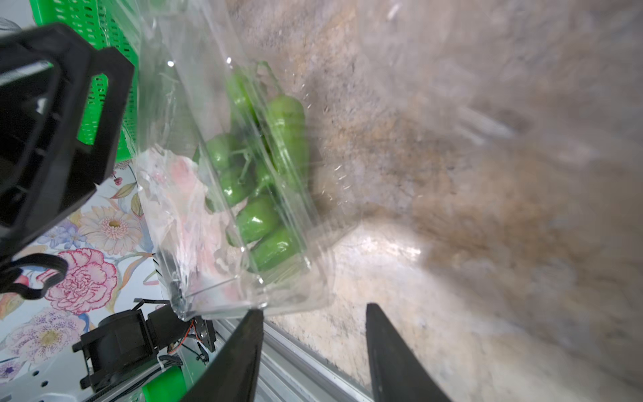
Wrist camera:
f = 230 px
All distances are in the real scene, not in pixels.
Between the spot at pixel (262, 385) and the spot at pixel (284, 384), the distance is 63 millimeters.
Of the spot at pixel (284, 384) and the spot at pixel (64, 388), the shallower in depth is the spot at pixel (284, 384).
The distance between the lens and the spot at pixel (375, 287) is 133 millimeters.
